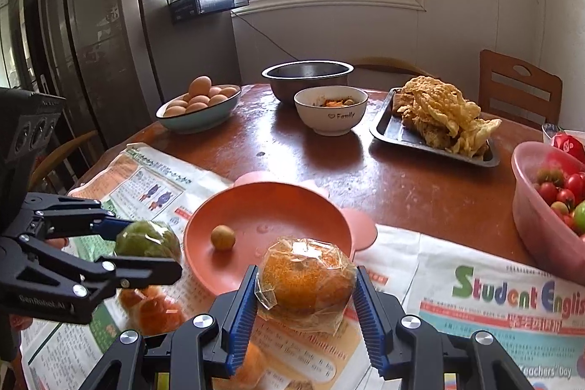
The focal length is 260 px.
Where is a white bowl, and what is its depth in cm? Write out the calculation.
Position in the image: (326, 121)
Edge pixels: (297, 110), (365, 110)
Span in the image = 365 − 297 = 68 px
Physical span ≈ 10.0 cm
Depth = focal length × physical span / span in the image = 260 × 10.0 / 68 = 38.2 cm
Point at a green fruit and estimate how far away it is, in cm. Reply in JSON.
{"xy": [142, 238], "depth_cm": 13.8}
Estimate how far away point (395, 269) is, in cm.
20.5
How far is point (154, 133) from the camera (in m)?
0.487
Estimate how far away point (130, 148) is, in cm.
41.5
